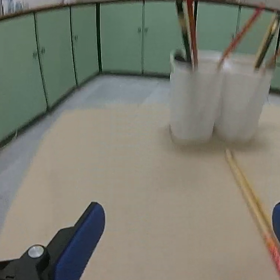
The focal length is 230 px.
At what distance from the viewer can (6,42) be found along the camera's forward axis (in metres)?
1.11

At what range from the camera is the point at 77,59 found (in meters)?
1.87

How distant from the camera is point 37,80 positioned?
1.44 metres

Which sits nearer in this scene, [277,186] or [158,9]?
[277,186]

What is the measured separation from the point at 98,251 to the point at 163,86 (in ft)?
6.07

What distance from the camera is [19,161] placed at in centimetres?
117.0

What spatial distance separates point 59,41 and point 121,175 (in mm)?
1621

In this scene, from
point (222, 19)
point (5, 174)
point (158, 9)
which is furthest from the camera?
point (158, 9)

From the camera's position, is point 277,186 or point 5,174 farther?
point 5,174

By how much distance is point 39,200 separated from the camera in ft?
0.86

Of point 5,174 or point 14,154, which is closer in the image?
point 5,174

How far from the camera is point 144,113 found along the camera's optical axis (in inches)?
17.05

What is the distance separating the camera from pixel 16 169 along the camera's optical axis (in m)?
1.12

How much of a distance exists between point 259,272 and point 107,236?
15.2 cm

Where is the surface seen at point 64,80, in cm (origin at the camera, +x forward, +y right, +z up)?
(174.8, -62.7, 47.0)

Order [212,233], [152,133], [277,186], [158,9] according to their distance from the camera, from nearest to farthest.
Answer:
[212,233] < [277,186] < [152,133] < [158,9]

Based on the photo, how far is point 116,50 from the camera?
6.986 feet

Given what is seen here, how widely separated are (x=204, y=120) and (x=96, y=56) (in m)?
2.09

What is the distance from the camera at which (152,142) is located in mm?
350

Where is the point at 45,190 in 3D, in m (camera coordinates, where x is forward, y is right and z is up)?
(0.276, -0.126, -0.063)

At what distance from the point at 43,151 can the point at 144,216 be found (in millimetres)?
207

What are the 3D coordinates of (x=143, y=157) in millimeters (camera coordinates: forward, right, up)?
(320, 5, -25)

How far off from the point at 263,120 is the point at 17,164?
1.21 metres
